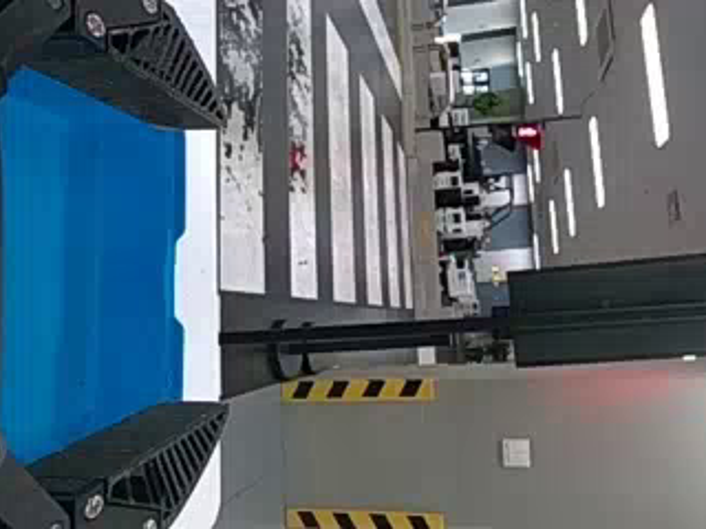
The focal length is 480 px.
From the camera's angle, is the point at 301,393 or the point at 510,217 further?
the point at 510,217

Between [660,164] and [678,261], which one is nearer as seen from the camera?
[678,261]

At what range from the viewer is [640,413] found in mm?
2008

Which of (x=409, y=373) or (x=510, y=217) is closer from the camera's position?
(x=409, y=373)

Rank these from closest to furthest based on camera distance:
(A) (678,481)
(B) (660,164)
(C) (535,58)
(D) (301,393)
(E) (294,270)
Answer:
1. (A) (678,481)
2. (D) (301,393)
3. (E) (294,270)
4. (B) (660,164)
5. (C) (535,58)

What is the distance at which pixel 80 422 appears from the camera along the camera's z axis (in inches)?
17.15

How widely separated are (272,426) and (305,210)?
4.319 feet

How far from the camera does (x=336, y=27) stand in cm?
402.6

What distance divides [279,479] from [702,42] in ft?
12.615

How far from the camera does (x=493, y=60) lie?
24.127ft

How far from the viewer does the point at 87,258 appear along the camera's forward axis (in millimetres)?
450

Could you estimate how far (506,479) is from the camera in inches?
85.26

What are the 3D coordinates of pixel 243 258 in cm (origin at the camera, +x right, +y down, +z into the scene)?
(-50.0, -2.6, 228.7)

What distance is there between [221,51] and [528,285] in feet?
5.568

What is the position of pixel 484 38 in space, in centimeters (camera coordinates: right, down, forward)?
(209.9, -361.8, 743.0)

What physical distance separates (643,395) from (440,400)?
3.016ft

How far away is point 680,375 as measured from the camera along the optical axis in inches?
78.07

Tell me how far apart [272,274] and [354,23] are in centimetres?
312.3

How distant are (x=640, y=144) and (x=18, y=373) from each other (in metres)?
4.796

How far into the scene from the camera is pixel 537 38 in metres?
6.806

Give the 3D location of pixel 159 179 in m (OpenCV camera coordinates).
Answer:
(-0.179, -0.080, 0.468)

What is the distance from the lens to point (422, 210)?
23.404 ft

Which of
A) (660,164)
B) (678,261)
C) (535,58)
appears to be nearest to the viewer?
(678,261)
